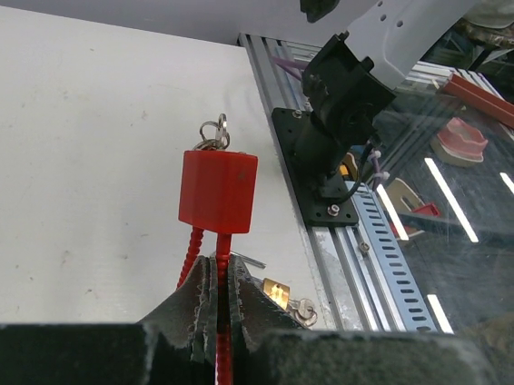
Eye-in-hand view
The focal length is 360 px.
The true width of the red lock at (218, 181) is 3.0 centimeters.
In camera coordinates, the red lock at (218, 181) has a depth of 13.2 centimeters.
